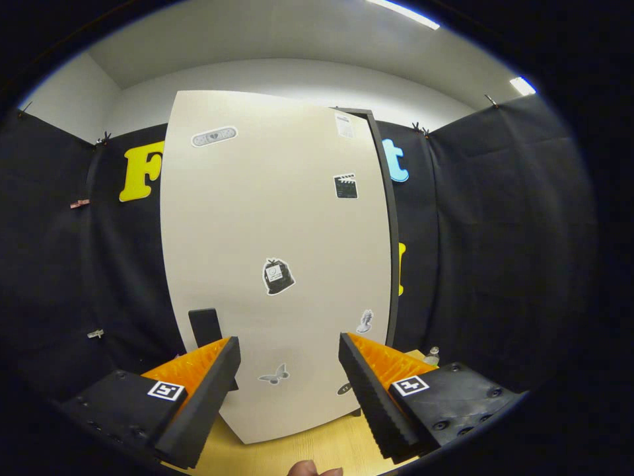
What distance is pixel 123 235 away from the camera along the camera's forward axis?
63.8 cm

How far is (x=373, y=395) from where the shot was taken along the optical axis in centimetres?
7.5

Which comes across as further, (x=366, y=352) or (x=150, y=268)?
(x=150, y=268)

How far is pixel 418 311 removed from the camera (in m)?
1.04

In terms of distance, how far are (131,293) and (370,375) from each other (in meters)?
0.99

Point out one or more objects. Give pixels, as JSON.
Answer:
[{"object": "stiff door", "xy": [275, 264]}]

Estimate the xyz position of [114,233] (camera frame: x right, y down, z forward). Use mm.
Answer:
(-852, -38, 623)

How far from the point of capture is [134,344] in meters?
0.61

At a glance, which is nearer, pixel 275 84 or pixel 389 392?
pixel 389 392

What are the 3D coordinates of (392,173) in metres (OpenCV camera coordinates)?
(0.380, -0.362, 0.985)

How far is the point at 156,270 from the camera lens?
68.0 centimetres

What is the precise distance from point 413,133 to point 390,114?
18.3cm

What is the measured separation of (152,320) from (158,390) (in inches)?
36.42

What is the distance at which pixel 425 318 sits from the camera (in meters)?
1.06

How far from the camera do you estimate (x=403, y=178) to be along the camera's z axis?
100.6 centimetres

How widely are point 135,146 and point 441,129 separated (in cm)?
160.4

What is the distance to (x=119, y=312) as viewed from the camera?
1.986 ft

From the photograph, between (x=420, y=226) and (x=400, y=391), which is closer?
(x=400, y=391)
